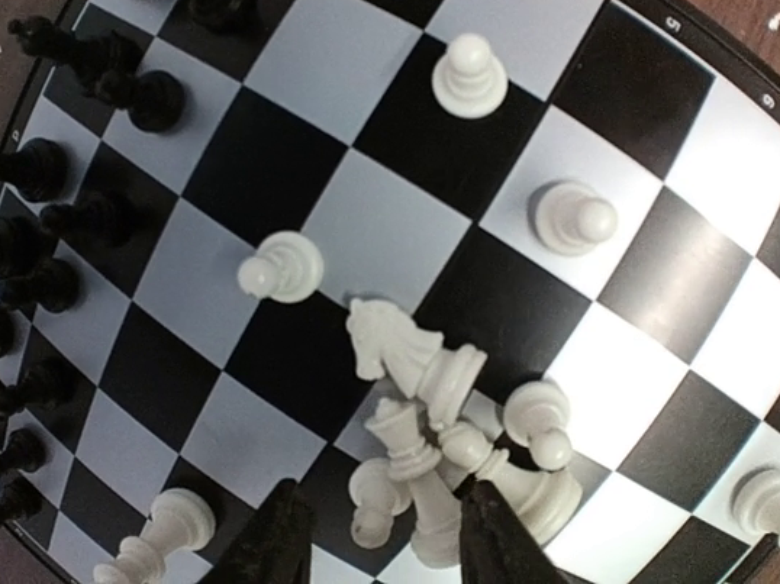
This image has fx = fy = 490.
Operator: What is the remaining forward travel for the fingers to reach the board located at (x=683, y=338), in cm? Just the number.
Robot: 2.0
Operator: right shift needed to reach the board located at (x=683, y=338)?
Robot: Yes.
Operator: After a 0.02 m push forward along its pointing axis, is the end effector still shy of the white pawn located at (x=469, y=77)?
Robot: Yes.
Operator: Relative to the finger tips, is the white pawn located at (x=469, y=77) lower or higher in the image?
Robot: Higher.
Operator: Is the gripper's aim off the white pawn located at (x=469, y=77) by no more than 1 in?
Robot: No.
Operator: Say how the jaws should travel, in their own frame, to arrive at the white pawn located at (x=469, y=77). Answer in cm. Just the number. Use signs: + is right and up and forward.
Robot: [1.5, 8.0, 3.1]
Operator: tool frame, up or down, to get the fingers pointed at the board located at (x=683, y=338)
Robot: up
